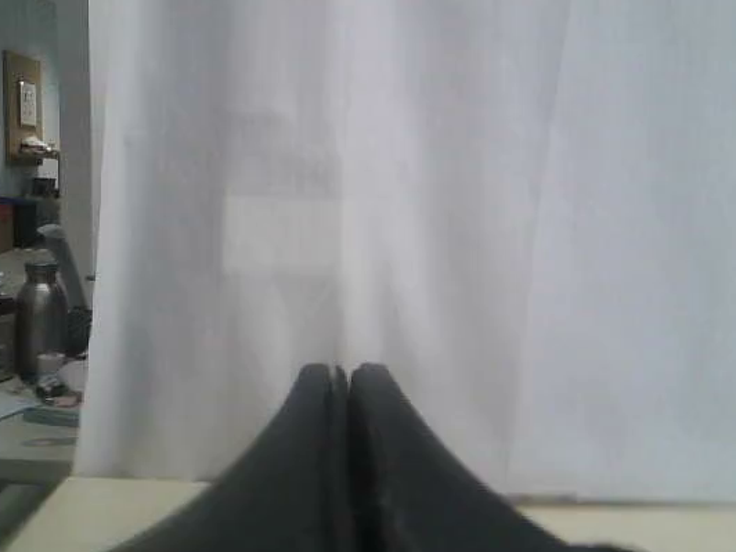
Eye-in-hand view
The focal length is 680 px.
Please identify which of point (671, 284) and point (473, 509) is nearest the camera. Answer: Pretty sure it's point (473, 509).
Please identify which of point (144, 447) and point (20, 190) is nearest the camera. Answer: Pretty sure it's point (144, 447).
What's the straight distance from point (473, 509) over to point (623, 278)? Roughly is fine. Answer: Straight line: 659 millimetres.
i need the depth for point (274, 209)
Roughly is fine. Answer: Looks like 652 millimetres.
